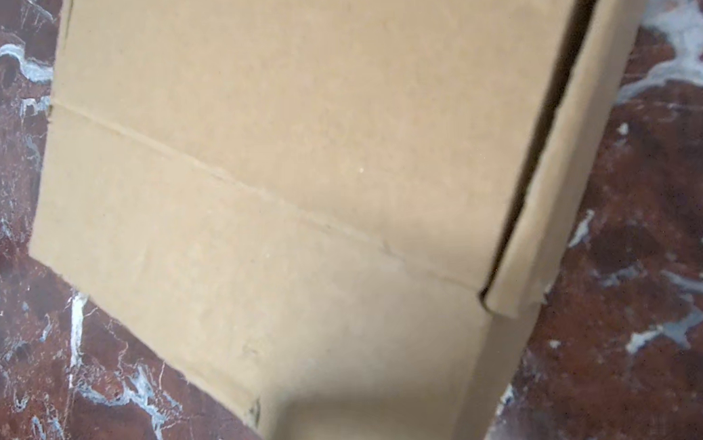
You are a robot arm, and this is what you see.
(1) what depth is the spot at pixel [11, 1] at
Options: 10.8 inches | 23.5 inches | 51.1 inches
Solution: 10.8 inches
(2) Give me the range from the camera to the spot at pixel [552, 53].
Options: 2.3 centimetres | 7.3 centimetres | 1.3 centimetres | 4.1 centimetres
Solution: 7.3 centimetres
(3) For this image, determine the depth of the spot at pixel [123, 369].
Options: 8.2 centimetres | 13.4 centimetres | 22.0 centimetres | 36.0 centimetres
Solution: 22.0 centimetres
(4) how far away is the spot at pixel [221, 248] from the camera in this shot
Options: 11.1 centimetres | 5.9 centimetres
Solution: 11.1 centimetres
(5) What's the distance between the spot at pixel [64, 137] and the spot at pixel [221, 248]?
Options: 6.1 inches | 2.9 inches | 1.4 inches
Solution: 2.9 inches
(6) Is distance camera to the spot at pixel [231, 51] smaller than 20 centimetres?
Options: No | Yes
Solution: Yes
